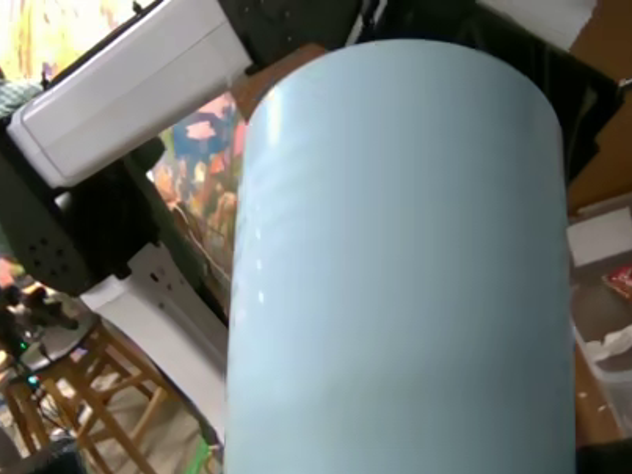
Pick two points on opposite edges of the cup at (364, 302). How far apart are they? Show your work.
True span ~ 6.1 cm
Edge pixels: (231, 302), (568, 302)
Span in the image = 568 - 231 = 337 px
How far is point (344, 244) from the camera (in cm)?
8.3
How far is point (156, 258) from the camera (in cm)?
40.8
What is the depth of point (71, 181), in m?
0.341
